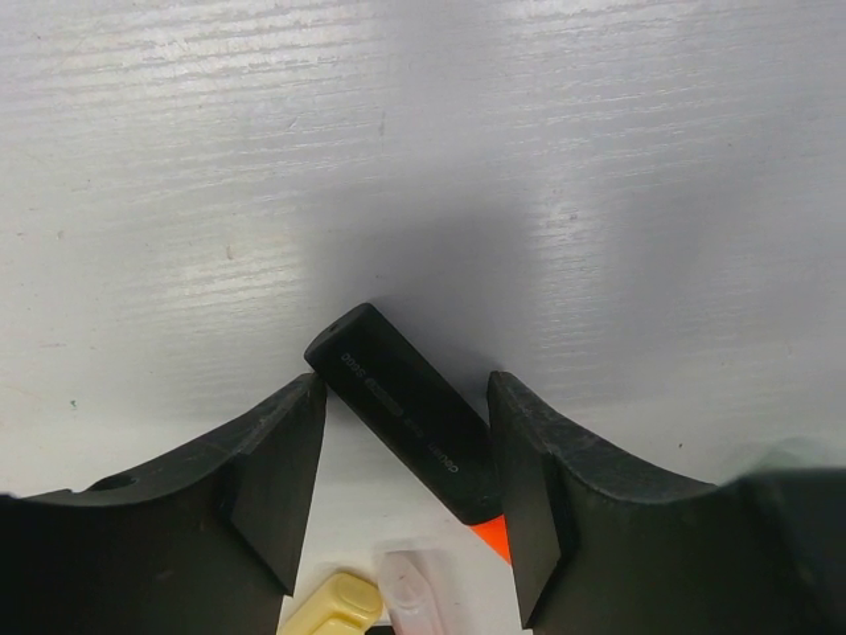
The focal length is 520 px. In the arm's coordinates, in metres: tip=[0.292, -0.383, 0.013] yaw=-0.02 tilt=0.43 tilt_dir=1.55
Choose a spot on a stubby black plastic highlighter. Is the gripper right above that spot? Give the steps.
Stubby black plastic highlighter: at (365, 360)
Going straight down, the gripper lands at: (406, 381)
Gap right in the picture ≈ -0.009 m
Gap up in the picture ≈ 0.014 m
Picture right, in the arm's axes = (cos(yaw), sin(yaw)) = (cos(-0.02), sin(-0.02)) = (1.000, -0.020)
Picture up, in the arm's axes = (-sin(yaw), cos(yaw)) = (0.020, 1.000)
Move = gap right * picture right + gap up * picture up = -0.009 * (1.000, -0.020) + 0.014 * (0.020, 1.000) = (-0.009, 0.014) m
New position = tip + move = (0.292, -0.383) + (-0.009, 0.014) = (0.283, -0.369) m
Distance to move = sqrt((-0.009)^2 + 0.014^2) = 0.017 m
Lined up (within 0.02 m)? 0.017 < 0.02, so yes
